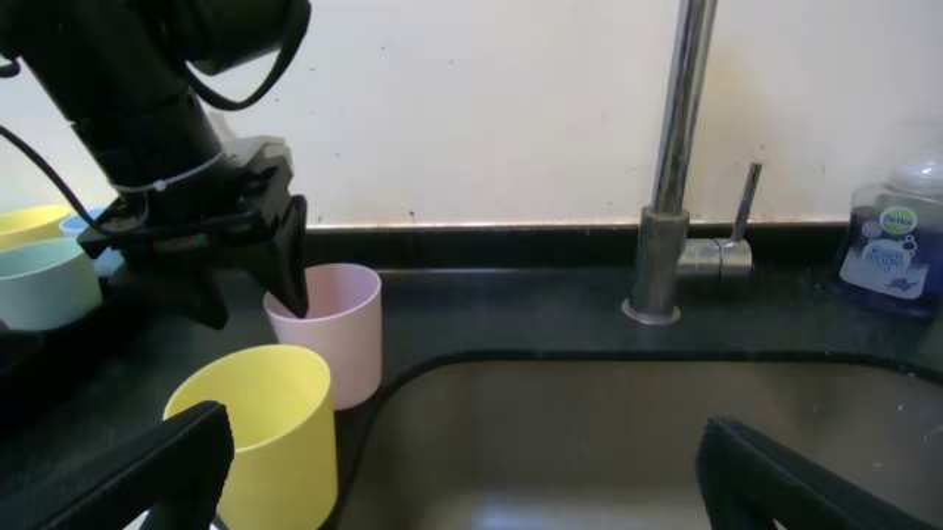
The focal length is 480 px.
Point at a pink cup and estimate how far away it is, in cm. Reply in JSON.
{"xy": [336, 351], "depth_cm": 30.2}
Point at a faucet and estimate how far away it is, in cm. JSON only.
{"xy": [671, 177], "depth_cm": 36.4}
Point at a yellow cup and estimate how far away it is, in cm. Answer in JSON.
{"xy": [258, 427], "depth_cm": 26.4}
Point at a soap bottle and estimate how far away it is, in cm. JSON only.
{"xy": [890, 236], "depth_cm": 39.5}
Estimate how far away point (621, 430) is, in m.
0.335
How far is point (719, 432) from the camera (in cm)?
9.0
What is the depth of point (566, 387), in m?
0.368
